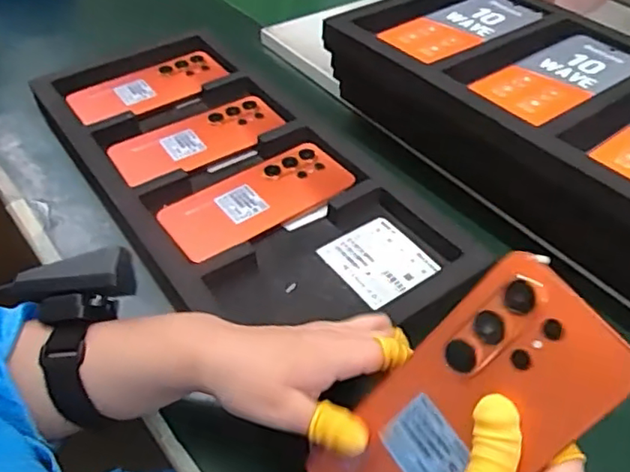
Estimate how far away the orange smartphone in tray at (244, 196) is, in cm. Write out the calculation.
Opposite edges: (173, 239), (338, 163)
Actual span ~ 16.3 cm
Span in the image = sqrt((338 - 173)**2 + (239 - 163)**2) = 182 px
Focal length ~ 590 px
Depth = focal length * actual span / span in the image = 590 * 16.3 / 182 = 52.8 cm
